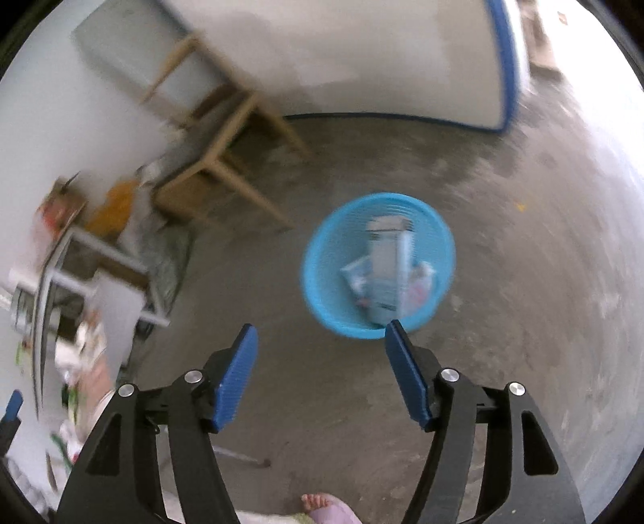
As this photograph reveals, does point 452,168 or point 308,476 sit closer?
point 308,476

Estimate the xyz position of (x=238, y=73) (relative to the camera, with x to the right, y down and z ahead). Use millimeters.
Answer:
(-264, -625, 595)

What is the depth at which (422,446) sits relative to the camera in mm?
384

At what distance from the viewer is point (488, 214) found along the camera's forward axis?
506 mm

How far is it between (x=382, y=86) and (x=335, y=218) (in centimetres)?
63.0

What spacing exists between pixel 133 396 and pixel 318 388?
1.875 feet

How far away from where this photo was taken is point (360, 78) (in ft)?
2.355

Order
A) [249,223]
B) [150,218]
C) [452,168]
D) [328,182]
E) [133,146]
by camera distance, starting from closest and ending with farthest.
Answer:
1. [452,168]
2. [328,182]
3. [249,223]
4. [150,218]
5. [133,146]

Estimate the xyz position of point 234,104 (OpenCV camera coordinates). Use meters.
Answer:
(-0.263, -0.497, 0.614)

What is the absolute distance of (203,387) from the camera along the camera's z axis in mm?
72

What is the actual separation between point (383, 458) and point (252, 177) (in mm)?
1246

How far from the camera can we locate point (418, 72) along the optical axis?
558 mm

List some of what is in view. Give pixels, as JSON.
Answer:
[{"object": "blue mesh waste basket", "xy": [318, 278]}, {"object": "shelf", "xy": [81, 258]}, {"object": "wooden chair", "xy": [226, 161]}]

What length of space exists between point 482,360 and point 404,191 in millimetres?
497

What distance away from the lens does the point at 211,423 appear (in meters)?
0.061

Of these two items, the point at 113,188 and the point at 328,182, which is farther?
the point at 113,188

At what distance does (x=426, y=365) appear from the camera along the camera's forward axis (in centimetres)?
8.3

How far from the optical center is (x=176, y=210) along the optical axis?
1.337 metres
